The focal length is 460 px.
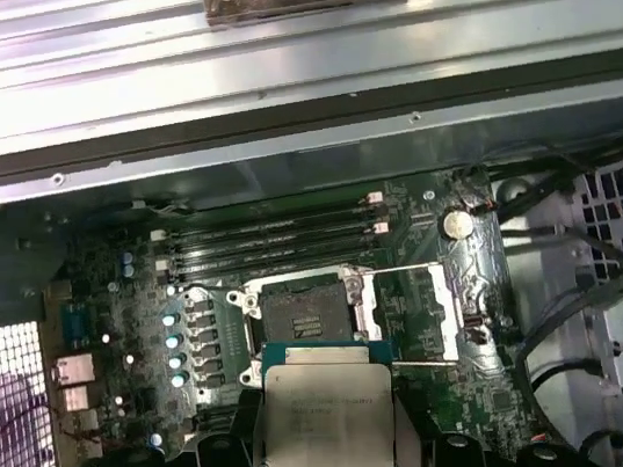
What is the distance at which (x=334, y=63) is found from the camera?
1.171 ft

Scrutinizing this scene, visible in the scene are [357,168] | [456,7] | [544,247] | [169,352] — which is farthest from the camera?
[456,7]

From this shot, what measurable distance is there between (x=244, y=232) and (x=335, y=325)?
89 mm

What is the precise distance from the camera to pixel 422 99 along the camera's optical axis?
0.175m

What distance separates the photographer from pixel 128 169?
173 mm

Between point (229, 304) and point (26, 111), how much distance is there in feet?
0.731

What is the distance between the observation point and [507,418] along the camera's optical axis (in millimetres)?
312

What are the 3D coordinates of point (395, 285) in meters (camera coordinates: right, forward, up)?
(0.057, 0.318, -0.036)

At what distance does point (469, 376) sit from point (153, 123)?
0.973 ft

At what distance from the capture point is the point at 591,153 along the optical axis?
321 mm

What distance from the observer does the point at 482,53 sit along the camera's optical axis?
1.170ft

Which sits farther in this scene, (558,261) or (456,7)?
(456,7)

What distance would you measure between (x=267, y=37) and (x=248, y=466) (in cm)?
32.9

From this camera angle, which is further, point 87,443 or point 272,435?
point 87,443

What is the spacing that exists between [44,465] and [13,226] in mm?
144

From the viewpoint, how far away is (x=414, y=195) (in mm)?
324

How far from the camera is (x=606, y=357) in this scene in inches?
9.50

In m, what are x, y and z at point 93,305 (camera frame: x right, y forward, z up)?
(-0.152, 0.317, -0.050)

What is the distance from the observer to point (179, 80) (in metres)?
0.356

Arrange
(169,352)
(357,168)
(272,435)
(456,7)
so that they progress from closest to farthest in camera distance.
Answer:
(272,435) < (357,168) < (169,352) < (456,7)

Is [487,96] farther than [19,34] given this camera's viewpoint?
No

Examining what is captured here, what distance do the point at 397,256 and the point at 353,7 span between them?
19.8 cm

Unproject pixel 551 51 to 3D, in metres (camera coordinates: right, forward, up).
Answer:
(0.185, 0.355, 0.141)
